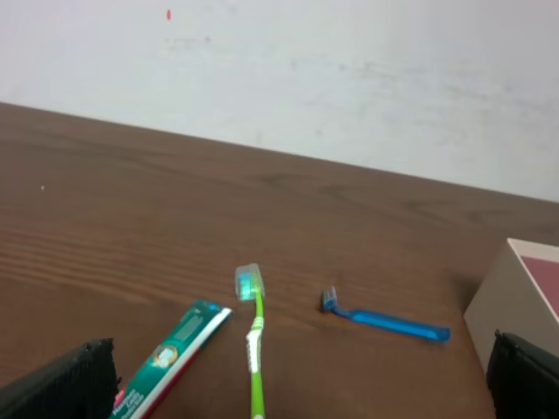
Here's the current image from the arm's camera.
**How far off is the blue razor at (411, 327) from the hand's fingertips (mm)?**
Roughly 263 millimeters

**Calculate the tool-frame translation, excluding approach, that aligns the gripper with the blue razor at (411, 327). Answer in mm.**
Right: 98 millimeters, down: 157 millimeters

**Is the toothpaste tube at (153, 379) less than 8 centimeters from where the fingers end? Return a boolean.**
False

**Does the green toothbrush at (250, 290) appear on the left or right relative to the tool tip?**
Left

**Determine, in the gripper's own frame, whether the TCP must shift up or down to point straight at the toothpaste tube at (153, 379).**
Down

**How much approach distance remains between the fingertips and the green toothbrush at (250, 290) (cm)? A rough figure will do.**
Roughly 20 centimeters

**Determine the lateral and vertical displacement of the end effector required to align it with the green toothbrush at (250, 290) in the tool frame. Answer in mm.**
Left: 38 millimeters, down: 129 millimeters

